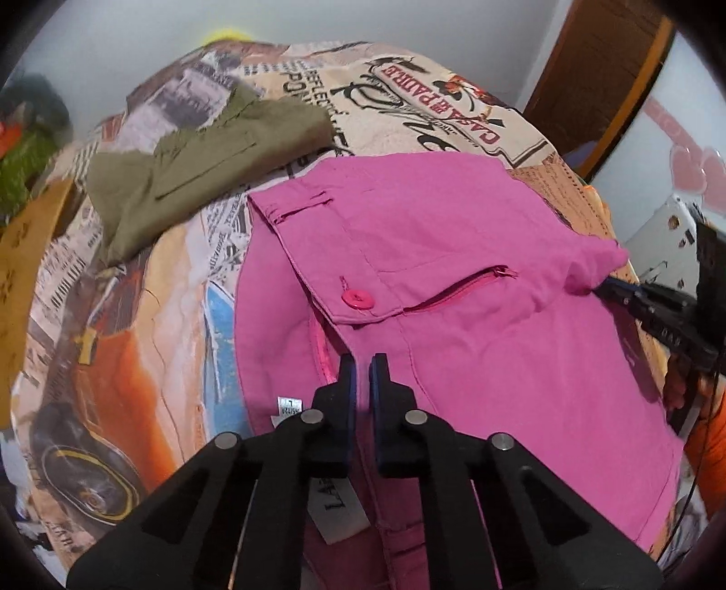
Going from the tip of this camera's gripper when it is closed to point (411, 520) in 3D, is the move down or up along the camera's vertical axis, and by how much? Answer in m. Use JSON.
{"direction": "down", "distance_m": 0.057}

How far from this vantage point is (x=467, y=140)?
0.338m

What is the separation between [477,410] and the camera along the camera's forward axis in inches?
4.92

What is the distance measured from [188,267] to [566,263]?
309 mm

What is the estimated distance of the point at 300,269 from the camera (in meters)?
0.154

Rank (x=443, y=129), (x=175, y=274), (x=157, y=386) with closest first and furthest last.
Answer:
(x=157, y=386), (x=175, y=274), (x=443, y=129)

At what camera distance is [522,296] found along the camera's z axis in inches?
6.66

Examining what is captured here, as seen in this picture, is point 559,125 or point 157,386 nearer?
point 157,386

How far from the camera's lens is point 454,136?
326 millimetres

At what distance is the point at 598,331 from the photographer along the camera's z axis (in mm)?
170

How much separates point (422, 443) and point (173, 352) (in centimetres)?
16.2

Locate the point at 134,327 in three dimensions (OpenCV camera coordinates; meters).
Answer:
(-0.198, 0.030, 0.180)

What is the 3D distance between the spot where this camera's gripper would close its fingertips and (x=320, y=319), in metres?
0.034

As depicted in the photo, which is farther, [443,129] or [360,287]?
[443,129]

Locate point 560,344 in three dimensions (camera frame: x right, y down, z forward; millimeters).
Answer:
(137, 36, 158)

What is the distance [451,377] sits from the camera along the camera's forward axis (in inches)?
5.27

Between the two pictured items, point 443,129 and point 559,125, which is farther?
point 559,125

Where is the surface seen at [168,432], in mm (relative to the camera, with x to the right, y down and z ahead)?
(-120, 86, 124)

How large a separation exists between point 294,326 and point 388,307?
5.0cm

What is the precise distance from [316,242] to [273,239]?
3.0cm

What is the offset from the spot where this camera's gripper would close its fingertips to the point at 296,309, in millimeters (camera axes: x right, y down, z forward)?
(-35, -26, 15)

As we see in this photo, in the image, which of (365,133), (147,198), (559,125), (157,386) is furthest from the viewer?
(559,125)

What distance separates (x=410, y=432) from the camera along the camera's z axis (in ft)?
0.233

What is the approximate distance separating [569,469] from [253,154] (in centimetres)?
34.6

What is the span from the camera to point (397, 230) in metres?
0.189

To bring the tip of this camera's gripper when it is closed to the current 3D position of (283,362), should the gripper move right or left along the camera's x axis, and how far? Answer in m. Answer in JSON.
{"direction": "left", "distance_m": 0.039}

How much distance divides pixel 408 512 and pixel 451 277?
131mm
